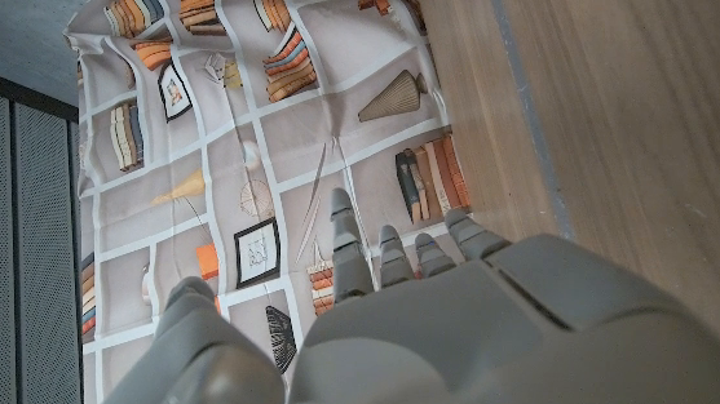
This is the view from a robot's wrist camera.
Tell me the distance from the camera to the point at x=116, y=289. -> approximately 604 millimeters
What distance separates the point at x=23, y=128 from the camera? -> approximately 1150 millimeters
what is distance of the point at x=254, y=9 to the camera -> approximately 666 millimeters
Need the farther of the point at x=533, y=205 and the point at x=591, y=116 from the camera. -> the point at x=533, y=205
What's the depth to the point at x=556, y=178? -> approximately 228 millimeters
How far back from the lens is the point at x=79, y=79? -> approximately 746 millimeters
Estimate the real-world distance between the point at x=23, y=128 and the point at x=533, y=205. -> approximately 1805 millimeters
